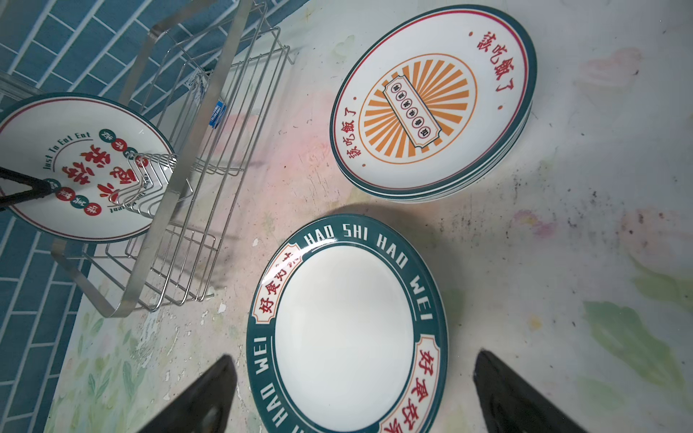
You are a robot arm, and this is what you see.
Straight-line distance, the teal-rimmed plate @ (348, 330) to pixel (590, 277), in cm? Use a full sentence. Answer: The distance separating the teal-rimmed plate @ (348, 330) and pixel (590, 277) is roughly 19.1 cm.
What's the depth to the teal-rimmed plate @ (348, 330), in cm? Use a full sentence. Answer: Relative to the camera, the teal-rimmed plate @ (348, 330) sits at a depth of 23.7 cm.
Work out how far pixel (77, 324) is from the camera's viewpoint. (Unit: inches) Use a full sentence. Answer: Pixel (77, 324) lies at roughly 21.3 in from the camera.
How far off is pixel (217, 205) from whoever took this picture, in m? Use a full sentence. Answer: In camera coordinates, pixel (217, 205) has a depth of 0.400 m.
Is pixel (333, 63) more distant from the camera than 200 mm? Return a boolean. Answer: True
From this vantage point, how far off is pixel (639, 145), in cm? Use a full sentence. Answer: Pixel (639, 145) appears at a camera distance of 17.3 cm.
